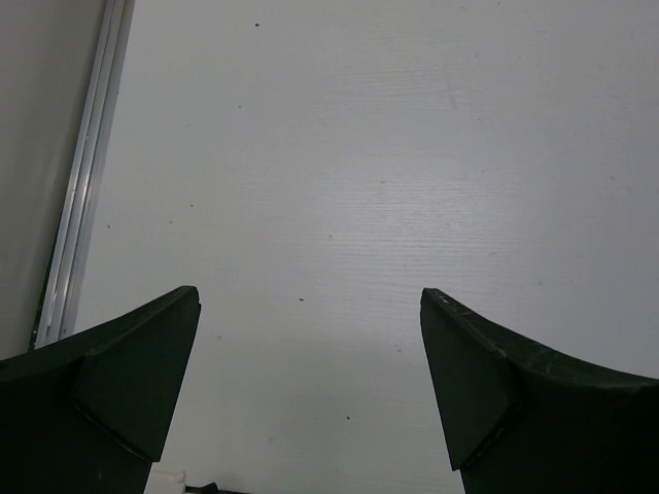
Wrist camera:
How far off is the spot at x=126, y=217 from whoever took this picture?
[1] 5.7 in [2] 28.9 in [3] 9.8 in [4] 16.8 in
4
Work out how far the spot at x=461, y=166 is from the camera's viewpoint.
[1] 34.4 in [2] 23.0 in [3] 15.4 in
3
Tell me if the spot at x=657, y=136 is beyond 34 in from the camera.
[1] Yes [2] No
2
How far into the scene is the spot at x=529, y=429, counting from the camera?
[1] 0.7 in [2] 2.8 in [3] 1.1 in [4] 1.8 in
2
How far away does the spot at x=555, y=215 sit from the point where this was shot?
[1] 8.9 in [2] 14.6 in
2
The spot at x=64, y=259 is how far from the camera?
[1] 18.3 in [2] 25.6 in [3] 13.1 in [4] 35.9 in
1
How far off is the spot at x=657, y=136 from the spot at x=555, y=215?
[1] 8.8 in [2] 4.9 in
2
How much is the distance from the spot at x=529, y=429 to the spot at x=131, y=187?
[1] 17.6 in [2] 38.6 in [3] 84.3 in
1
